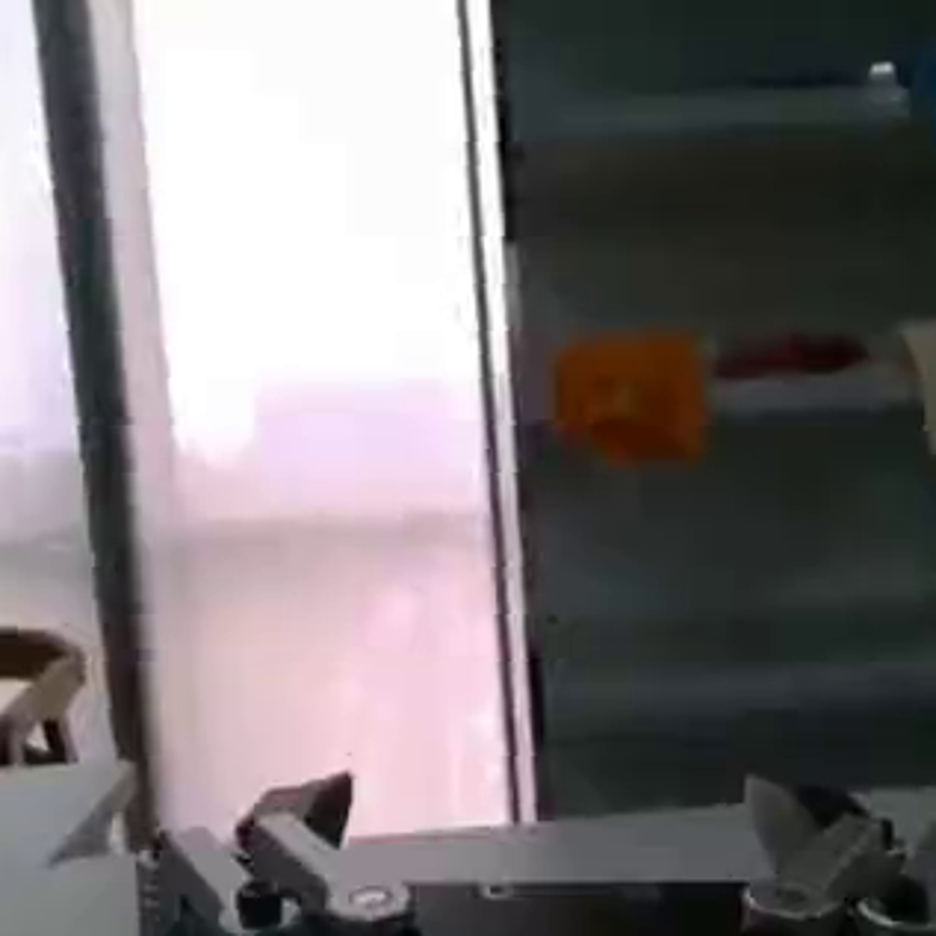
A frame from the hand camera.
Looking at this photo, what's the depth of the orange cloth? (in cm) 114.6
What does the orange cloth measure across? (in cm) 17.6
